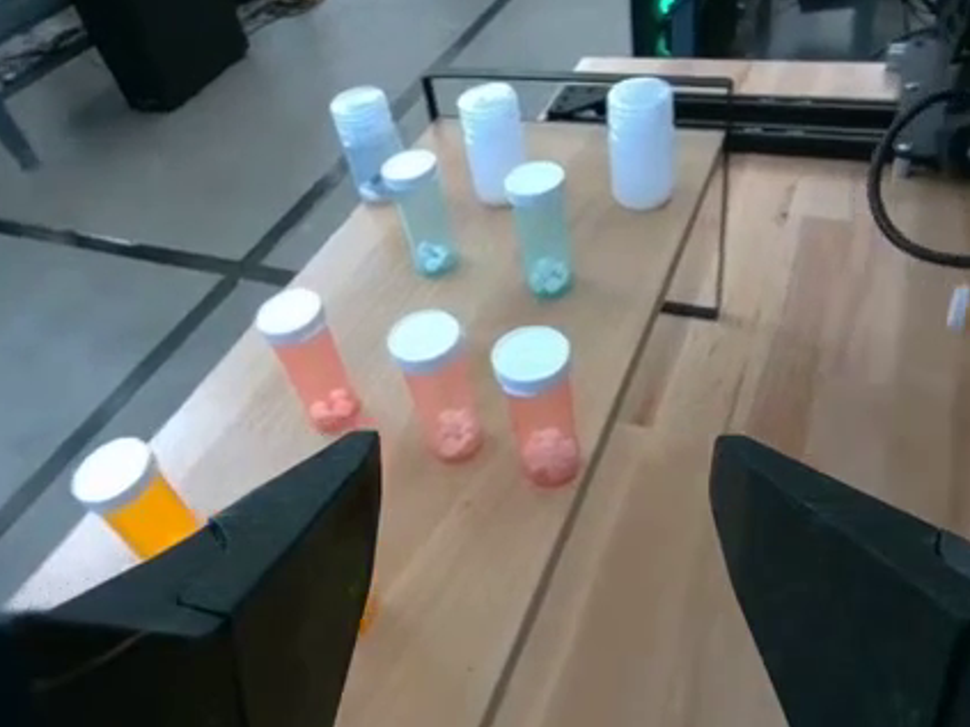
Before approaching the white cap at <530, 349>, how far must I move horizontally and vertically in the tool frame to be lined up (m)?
0.002 m right; 0.033 m down.
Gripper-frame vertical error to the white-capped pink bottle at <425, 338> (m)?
0.035 m down.
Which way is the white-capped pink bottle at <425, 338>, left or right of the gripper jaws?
Left.
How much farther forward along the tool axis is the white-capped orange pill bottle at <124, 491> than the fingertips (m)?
Roughly 0.112 m.
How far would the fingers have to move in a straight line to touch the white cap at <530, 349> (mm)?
Roughly 141 mm.
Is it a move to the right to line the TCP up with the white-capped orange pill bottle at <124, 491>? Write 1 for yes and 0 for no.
0
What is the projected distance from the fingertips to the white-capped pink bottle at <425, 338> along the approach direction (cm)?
Roughly 15.5 cm.
